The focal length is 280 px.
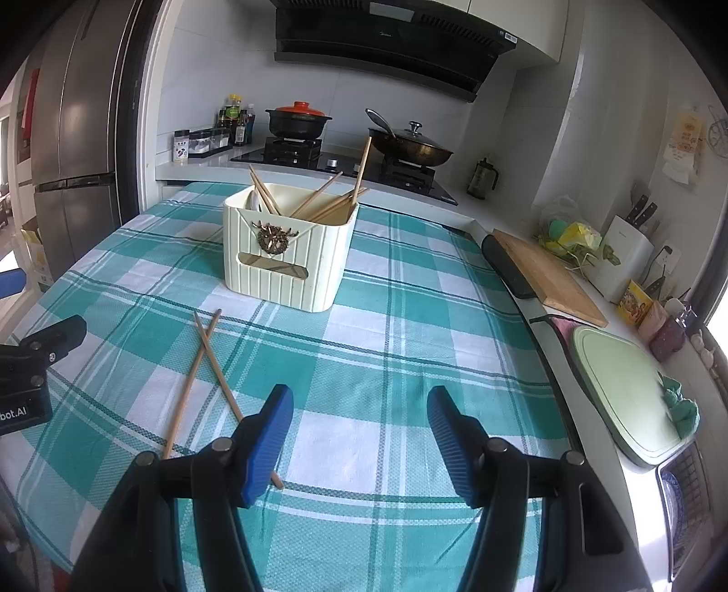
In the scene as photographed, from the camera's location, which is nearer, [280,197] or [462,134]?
[280,197]

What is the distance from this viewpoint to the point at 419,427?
0.267m

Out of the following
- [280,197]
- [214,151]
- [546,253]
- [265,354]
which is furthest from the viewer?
[214,151]

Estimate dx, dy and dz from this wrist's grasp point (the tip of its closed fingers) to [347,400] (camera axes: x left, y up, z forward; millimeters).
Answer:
(13, -50, 148)

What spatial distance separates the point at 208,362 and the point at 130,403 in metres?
0.101

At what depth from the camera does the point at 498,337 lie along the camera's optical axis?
416mm

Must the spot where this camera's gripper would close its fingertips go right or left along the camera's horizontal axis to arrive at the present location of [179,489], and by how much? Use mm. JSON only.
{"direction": "left", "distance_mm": 56}

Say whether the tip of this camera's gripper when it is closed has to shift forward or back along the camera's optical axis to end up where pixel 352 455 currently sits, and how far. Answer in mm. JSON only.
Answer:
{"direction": "forward", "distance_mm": 102}

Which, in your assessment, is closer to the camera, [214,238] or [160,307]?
[160,307]

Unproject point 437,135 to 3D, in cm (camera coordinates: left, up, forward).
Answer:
(-35.9, 81.8, 105.0)

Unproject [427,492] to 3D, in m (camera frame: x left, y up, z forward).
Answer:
(-0.062, -0.161, 0.212)

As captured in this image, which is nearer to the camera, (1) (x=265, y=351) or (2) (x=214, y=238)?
(1) (x=265, y=351)

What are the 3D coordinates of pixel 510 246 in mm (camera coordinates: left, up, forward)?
(-348, 157, 560)

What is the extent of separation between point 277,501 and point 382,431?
122mm

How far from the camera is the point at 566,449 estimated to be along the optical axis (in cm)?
26.1

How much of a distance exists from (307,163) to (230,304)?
27.27 inches

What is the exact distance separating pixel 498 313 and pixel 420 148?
24.84 inches

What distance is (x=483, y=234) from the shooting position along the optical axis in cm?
67.5

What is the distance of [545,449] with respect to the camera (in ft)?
0.856

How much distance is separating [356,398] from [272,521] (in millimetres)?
151

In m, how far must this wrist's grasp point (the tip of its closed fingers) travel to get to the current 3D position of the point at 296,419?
0.146

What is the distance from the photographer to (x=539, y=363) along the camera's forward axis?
38.6cm

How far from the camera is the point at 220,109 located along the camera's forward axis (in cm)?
86.4

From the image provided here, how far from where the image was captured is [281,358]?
298 mm

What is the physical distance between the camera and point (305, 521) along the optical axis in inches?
6.86

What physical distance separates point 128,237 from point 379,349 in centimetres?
53.4

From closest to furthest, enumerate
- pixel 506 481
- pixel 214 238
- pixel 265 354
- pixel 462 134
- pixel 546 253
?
pixel 506 481 < pixel 265 354 < pixel 214 238 < pixel 546 253 < pixel 462 134
